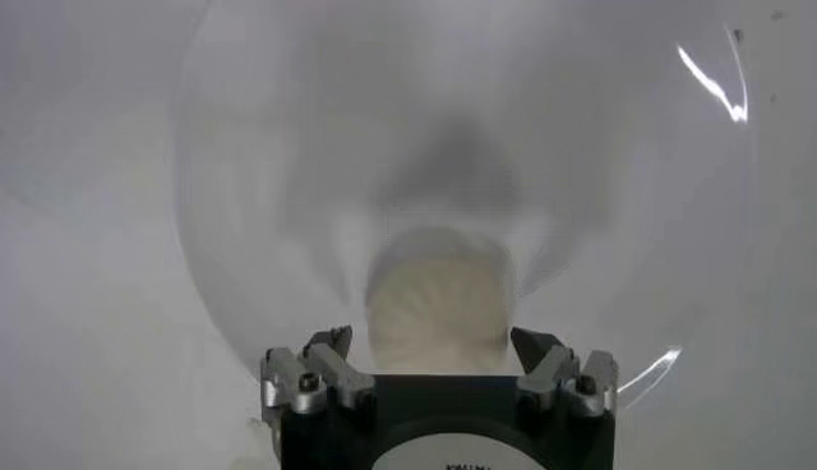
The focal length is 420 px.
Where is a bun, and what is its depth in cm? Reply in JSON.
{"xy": [438, 299], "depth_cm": 22.8}
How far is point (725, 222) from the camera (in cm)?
25.6
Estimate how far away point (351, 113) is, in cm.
23.5
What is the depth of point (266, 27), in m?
0.216
